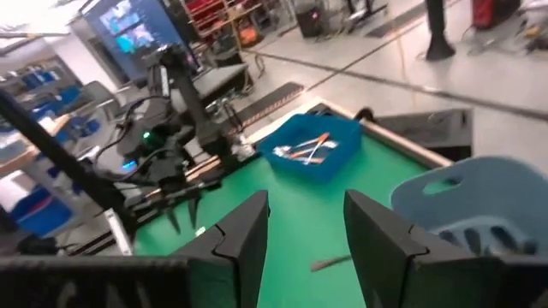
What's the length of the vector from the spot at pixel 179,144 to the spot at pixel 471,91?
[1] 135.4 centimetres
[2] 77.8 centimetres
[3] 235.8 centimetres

3

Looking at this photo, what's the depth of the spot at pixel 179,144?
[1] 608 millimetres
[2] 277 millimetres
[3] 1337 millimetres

1

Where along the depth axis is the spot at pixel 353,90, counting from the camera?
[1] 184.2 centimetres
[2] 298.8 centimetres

2

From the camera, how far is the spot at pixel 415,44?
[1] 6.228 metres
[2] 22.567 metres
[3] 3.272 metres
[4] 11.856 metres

3

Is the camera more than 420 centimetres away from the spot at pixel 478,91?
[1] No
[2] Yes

1

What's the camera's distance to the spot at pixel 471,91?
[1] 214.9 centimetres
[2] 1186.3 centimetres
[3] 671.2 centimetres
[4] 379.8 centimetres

1

